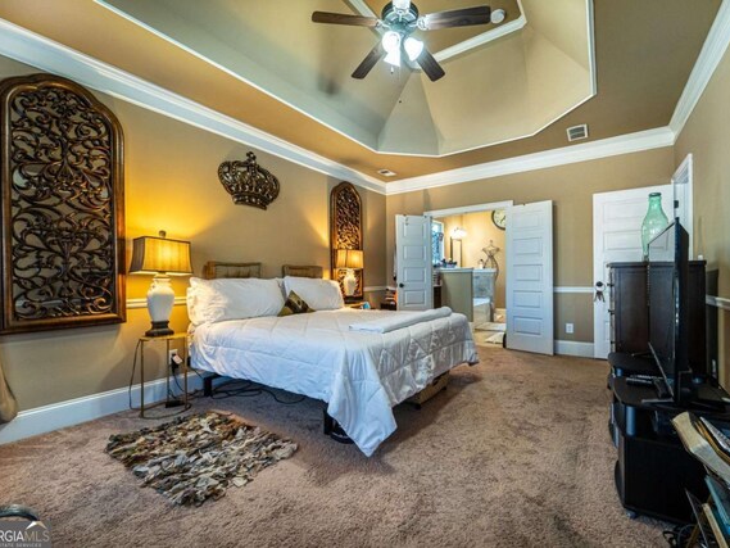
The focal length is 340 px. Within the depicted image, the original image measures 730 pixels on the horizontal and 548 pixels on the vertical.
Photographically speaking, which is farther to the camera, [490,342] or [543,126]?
[490,342]

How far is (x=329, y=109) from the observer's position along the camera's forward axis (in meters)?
3.71

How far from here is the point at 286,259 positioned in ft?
13.9

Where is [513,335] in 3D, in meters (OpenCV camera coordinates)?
(2.09, 0.86, 4.57)

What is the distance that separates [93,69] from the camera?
8.68 feet

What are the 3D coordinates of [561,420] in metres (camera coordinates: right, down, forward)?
(1.43, 1.06, 2.37)

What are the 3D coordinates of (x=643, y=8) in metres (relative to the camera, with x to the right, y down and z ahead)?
(1.77, -1.68, 2.05)

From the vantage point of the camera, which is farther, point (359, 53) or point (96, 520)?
point (359, 53)

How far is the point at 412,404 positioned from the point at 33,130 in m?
3.34

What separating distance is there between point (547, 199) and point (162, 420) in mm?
4838

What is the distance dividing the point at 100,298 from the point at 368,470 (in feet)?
7.82

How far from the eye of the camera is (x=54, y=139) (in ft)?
8.14

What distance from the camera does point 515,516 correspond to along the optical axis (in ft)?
4.76

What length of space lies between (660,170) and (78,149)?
5.64 m

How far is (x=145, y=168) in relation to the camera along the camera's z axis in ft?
9.77

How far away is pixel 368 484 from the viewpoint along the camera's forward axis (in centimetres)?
171

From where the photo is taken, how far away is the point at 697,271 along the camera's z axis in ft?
6.66

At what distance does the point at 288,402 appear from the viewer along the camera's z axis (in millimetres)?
2852

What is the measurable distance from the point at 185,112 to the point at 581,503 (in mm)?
4103

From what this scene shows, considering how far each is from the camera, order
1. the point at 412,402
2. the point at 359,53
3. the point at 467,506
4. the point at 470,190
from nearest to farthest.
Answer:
the point at 467,506, the point at 412,402, the point at 359,53, the point at 470,190

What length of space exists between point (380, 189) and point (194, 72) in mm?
3425

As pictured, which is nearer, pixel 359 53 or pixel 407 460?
pixel 407 460

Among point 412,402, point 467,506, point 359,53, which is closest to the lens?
point 467,506
